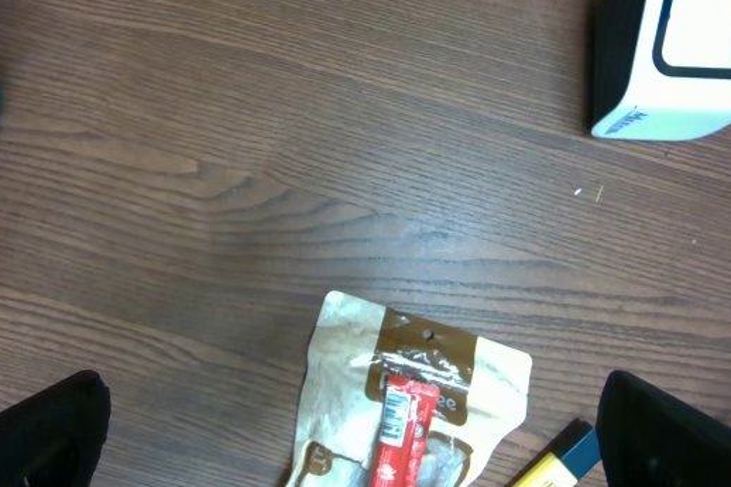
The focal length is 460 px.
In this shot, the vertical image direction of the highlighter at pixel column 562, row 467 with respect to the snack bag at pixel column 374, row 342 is down.
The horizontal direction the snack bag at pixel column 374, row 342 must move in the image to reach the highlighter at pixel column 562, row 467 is right.
